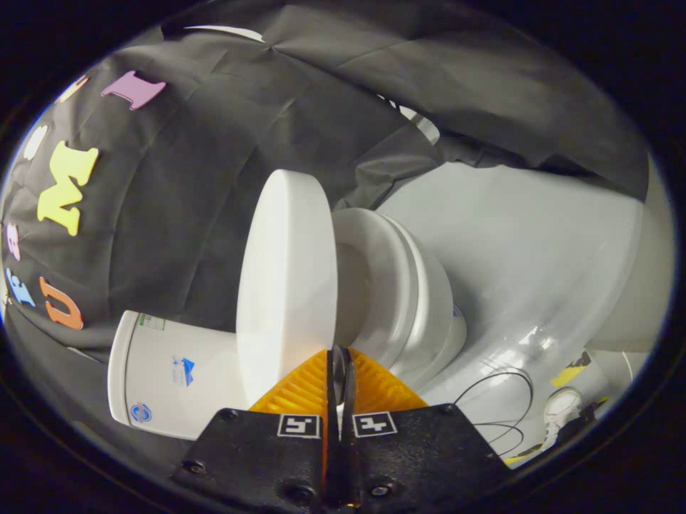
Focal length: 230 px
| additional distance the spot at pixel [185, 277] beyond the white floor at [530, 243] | 36 centimeters |
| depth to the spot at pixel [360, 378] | 10 centimeters |
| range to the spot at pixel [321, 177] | 88 centimeters |
